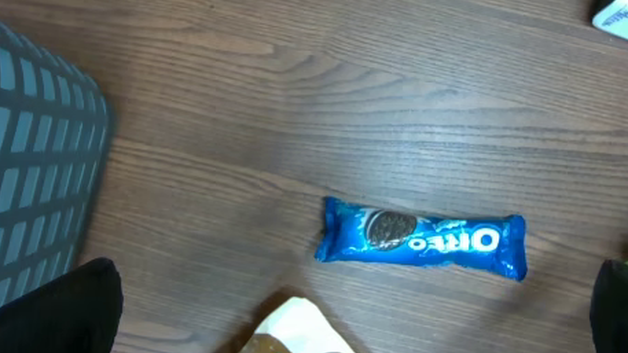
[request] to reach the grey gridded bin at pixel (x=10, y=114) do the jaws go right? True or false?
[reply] False
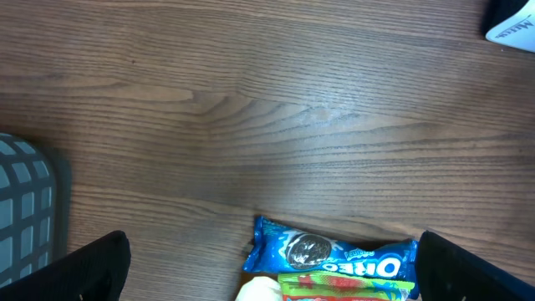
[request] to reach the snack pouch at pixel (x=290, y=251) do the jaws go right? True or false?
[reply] True
